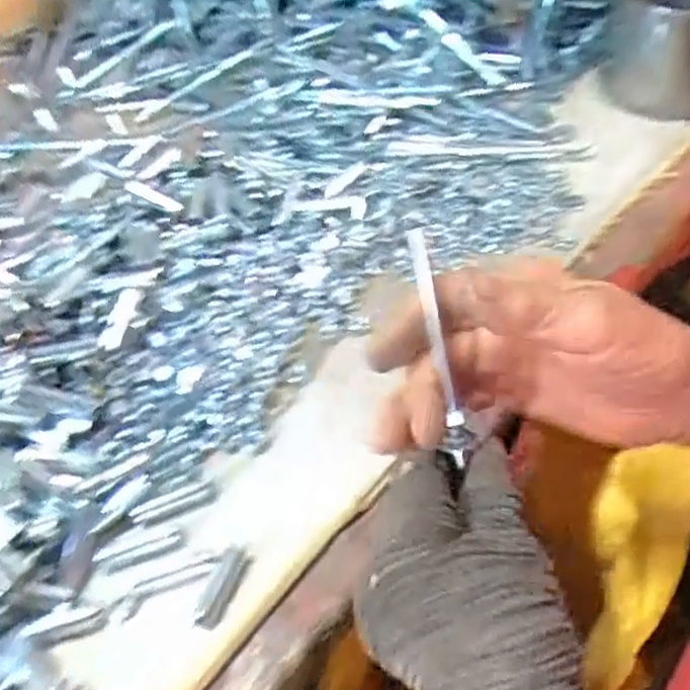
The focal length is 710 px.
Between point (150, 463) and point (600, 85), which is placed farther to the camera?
point (600, 85)

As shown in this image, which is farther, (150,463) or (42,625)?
(150,463)

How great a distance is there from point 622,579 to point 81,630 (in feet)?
1.028

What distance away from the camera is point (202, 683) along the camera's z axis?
33.4cm

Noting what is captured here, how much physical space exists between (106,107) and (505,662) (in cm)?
57.5

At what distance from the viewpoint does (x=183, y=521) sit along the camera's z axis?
0.387 metres

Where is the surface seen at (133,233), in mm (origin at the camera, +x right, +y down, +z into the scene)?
(-142, -75, 478)

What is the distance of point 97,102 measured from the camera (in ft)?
2.119

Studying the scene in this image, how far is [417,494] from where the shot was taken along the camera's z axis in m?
0.295

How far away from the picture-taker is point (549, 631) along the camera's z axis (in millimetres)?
267

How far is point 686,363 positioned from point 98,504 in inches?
11.69

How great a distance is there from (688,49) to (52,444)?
1.792 ft

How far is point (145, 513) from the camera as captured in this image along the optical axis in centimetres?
38.8

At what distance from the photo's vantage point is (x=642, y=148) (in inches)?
22.36

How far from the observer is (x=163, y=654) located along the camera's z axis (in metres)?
0.341

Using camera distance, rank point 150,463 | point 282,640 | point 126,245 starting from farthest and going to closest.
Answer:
1. point 126,245
2. point 150,463
3. point 282,640

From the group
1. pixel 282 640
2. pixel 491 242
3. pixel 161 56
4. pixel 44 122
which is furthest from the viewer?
pixel 161 56

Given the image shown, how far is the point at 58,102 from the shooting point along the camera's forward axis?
2.089 ft

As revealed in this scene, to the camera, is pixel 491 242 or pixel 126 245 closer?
pixel 126 245

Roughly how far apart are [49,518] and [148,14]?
1.608ft

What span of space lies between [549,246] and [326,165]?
0.578ft

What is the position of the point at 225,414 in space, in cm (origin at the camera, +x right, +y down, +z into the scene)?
(-7.1, 4.1, 42.2)

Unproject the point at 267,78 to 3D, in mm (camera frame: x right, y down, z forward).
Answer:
(-67, -230, 616)
